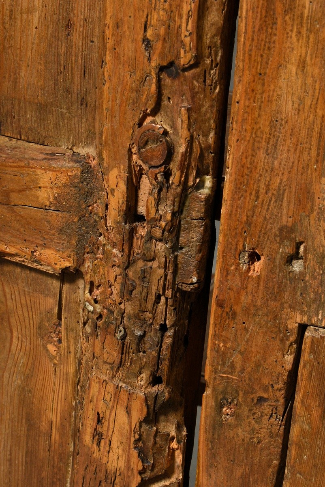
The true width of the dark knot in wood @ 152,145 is 0.023 m.
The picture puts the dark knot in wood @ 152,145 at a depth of 0.542 m.
